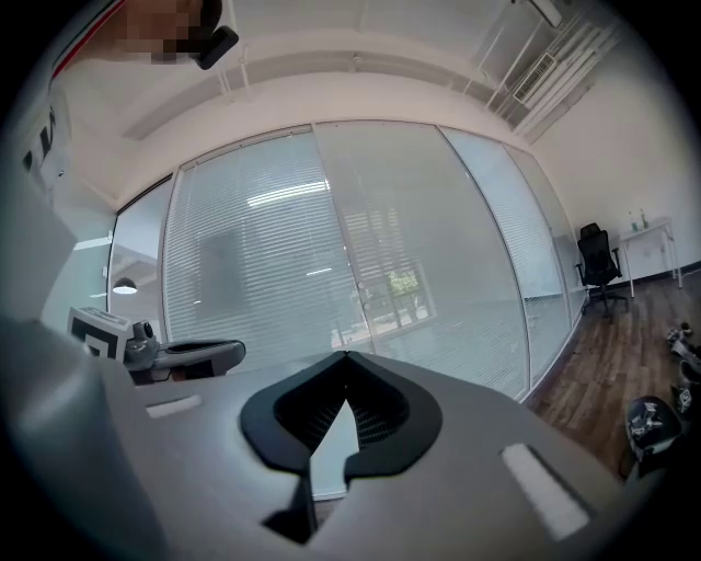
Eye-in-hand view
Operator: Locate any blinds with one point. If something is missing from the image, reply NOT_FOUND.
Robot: <263, 263>
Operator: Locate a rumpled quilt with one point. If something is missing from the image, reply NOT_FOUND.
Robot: NOT_FOUND
